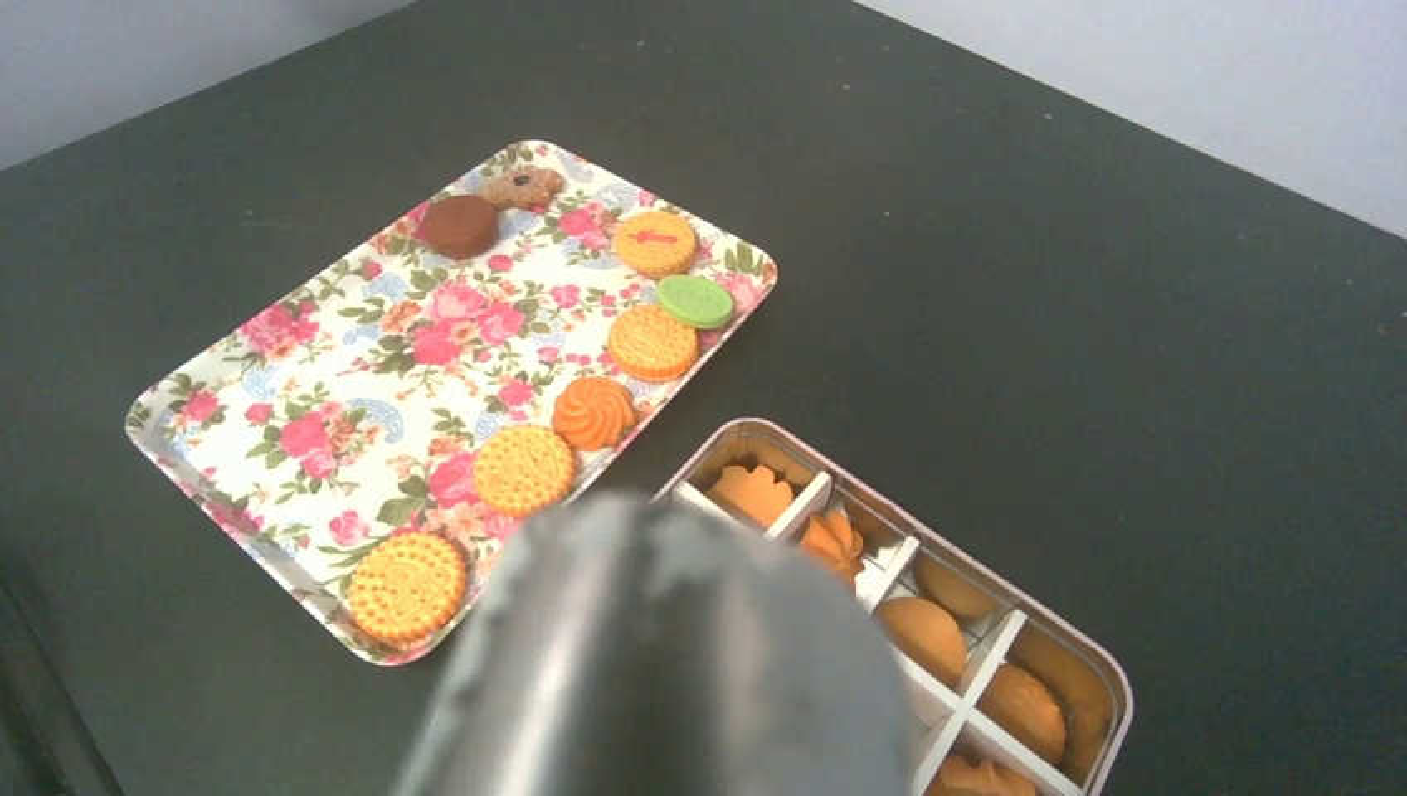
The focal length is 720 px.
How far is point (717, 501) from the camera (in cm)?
31.8
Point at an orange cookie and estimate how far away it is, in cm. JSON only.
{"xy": [652, 344], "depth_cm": 38.5}
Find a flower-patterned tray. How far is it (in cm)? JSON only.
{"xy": [314, 430], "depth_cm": 36.3}
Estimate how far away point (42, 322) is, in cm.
40.4
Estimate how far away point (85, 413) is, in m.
0.369
